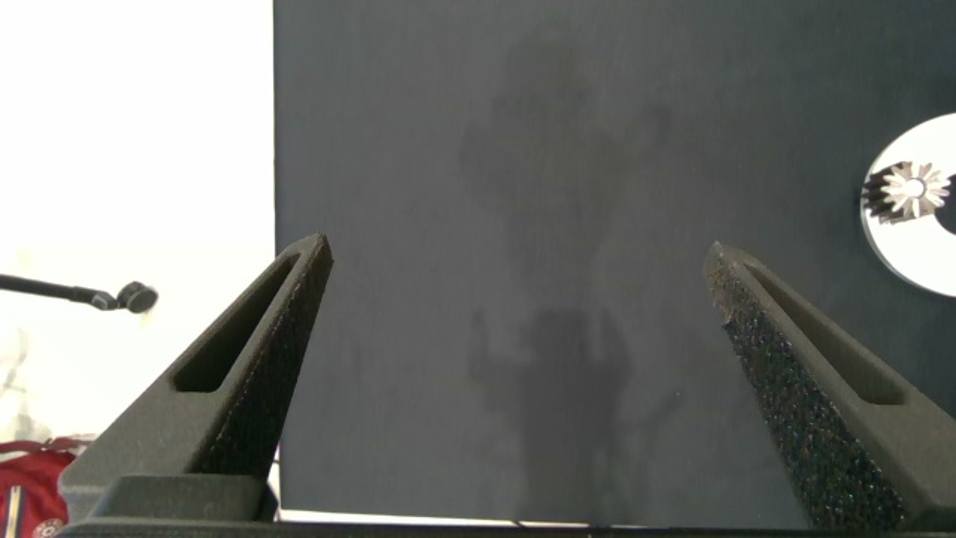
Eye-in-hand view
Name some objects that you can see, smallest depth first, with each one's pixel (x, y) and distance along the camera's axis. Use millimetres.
- silver metal gear: [902, 192]; 360 mm
- white round disc: [920, 251]; 371 mm

